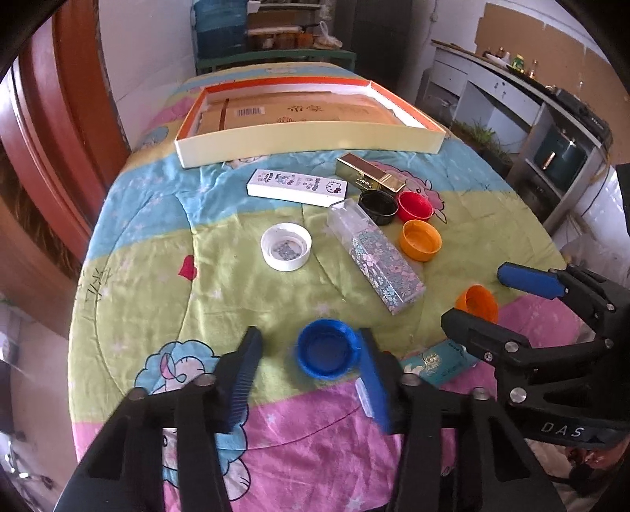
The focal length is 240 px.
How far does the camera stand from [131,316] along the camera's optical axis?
121 mm

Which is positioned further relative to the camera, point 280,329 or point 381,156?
point 381,156

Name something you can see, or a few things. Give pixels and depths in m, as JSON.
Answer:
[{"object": "big shallow tray", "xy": [307, 142], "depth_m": 0.214}, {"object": "blue cap", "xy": [328, 352], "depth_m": 0.121}]

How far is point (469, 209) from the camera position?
197mm

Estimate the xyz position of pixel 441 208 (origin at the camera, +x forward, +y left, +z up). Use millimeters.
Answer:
(192, -118, 56)

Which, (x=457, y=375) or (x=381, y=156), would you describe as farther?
(x=381, y=156)

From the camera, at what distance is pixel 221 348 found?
11.8 centimetres

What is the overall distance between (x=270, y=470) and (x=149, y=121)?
0.496 m

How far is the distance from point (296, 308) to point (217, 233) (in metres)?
0.077

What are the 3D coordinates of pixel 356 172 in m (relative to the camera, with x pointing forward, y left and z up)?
(0.187, -0.038, 0.080)

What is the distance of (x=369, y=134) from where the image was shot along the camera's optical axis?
21.8cm

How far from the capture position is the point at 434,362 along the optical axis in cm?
11.0

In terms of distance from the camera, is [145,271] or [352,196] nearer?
[145,271]

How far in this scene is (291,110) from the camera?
273 millimetres

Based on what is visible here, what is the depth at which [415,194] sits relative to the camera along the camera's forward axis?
0.181 meters

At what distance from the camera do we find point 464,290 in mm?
145

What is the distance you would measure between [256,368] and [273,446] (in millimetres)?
41

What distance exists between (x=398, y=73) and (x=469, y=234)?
2.597m
